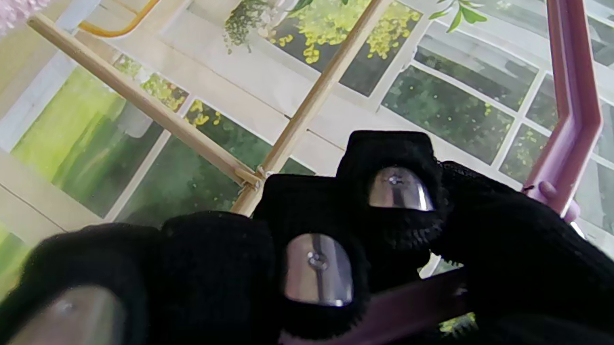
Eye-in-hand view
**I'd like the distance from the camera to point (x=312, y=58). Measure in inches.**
The depth is 21.5 in.

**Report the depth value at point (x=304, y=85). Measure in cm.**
Somewhere near 54.3 cm.

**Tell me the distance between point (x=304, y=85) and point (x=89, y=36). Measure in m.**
Roughly 0.335 m in a straight line.

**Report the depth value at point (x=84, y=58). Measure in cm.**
Close to 30.1 cm.

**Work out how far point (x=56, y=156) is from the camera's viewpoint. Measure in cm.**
I'd estimate 51.3 cm.

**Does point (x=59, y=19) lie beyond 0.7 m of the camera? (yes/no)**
no

